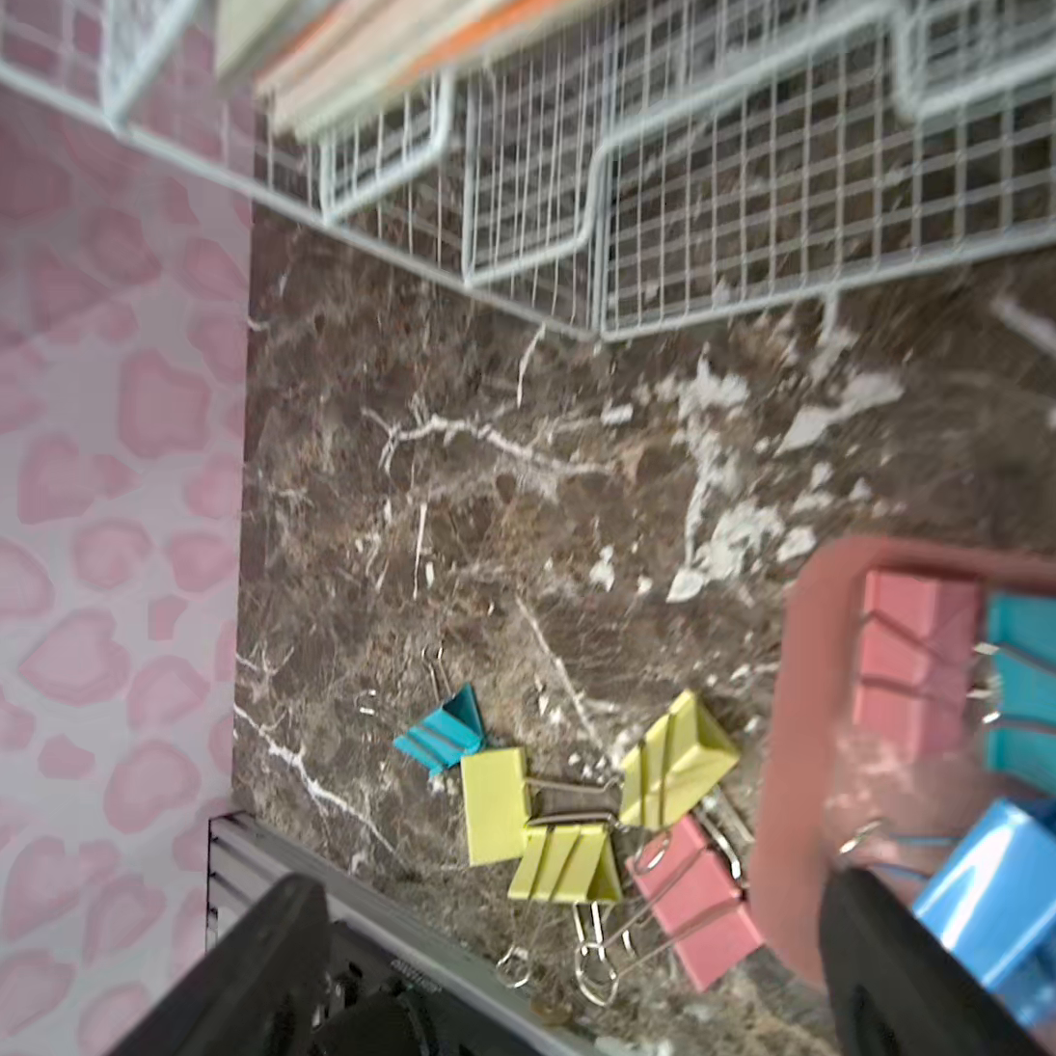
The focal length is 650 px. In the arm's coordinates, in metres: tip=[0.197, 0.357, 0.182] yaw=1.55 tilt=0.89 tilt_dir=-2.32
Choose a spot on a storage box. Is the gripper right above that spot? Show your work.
Storage box: at (798, 661)
Where the gripper would land: (892, 746)
Gap right in the picture ≈ -0.037 m
Gap up in the picture ≈ 0.022 m
Picture right, in the arm's axes = (cos(yaw), sin(yaw)) = (cos(1.55), sin(1.55)) = (0.021, 1.000)
Picture up, in the arm's axes = (-sin(yaw), cos(yaw)) = (-1.000, 0.021)
Move = gap right · picture right + gap up · picture up = -0.037 · (0.021, 1.000) + 0.022 · (-1.000, 0.021) = (-0.023, -0.037) m
Target = tip + move = (0.197, 0.357) + (-0.023, -0.037) = (0.174, 0.320) m
Length of the move = √((-0.023)² + (-0.037)²) = 0.044 m
Lined up (within 0.02 m)? 0.044 ≥ 0.02, so no
